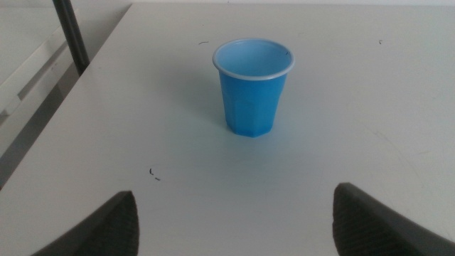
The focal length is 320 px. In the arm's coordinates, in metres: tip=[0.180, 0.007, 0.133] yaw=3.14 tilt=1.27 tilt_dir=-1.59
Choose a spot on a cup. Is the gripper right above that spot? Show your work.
Cup: at (253, 84)
Where the gripper would land: below the picture
Gap right in the picture ~ 0.020 m
Gap up in the picture ~ 0.157 m
Picture right, in the arm's axes = (cos(yaw), sin(yaw)) = (cos(3.14), sin(3.14)) = (-1.000, 0.002)
Picture up, in the arm's axes = (-sin(yaw), cos(yaw)) = (-0.002, -1.000)
Move = gap right * picture right + gap up * picture up = 0.020 * (-1.000, 0.002) + 0.157 * (-0.002, -1.000) = (-0.020, -0.157) m
Goal = tip + move = (0.180, 0.007) + (-0.020, -0.157) = (0.160, -0.150) m
Length of the move = sqrt((-0.020)**2 + (-0.157)**2) = 0.158 m
Lined up (within 0.02 m)? 0.158 >= 0.02, so no
